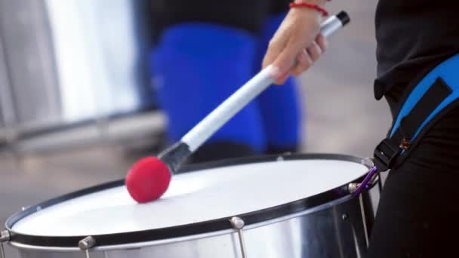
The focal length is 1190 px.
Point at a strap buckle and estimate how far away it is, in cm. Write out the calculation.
Location: (386, 155)
Edges: (379, 170), (391, 142)
Span in pixels = √((391 − 379)² + (170 − 142)²) = 30 px
Actual span ≈ 4.0 cm
Depth = focal length × actual span / span in pixels = 1190 × 4.0 / 30 = 158.7 cm
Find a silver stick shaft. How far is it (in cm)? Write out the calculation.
Location: (241, 97)
Edges: (186, 142), (338, 19)
Span in pixels = √((338 − 186)² + (142 − 19)²) = 196 px
Actual span ≈ 29.2 cm
Depth = focal length × actual span / span in pixels = 1190 × 29.2 / 196 = 177.3 cm
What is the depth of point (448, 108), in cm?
147.4
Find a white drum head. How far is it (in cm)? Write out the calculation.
Location: (192, 198)
Edges: (11, 228), (365, 168)
Span in pixels = √((365 − 11)² + (228 − 168)²) = 359 px
Actual span ≈ 51.4 cm
Depth = focal length × actual span / span in pixels = 1190 × 51.4 / 359 = 170.4 cm
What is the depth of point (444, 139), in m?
1.474
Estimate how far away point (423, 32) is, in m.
1.496
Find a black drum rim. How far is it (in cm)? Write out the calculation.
Location: (183, 228)
Edges: (11, 238), (361, 177)
Span in pixels = √((361 − 11)² + (238 − 177)²) = 355 px
Actual span ≈ 45.4 cm
Depth = focal length × actual span / span in pixels = 1190 × 45.4 / 355 = 152.2 cm
